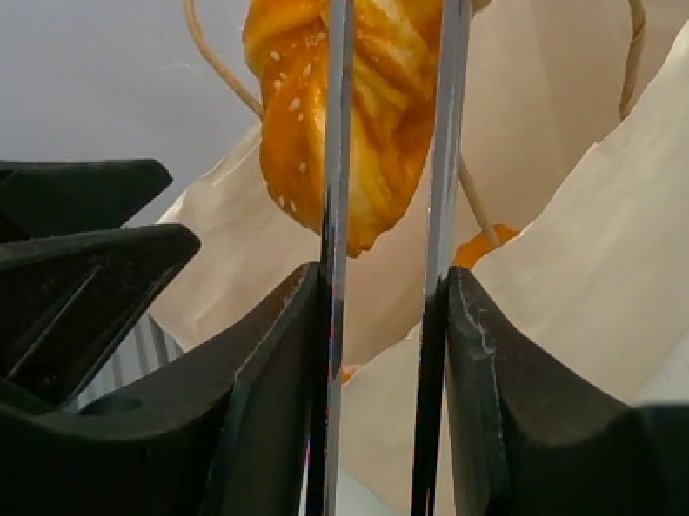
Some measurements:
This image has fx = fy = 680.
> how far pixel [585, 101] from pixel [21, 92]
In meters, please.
0.436 m
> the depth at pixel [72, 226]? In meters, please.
0.335 m
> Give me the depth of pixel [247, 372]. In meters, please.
0.090 m
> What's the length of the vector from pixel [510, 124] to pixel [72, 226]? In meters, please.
0.252 m
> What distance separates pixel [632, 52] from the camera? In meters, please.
0.341 m
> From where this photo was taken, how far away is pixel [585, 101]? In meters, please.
0.396 m
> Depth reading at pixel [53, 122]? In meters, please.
0.585 m
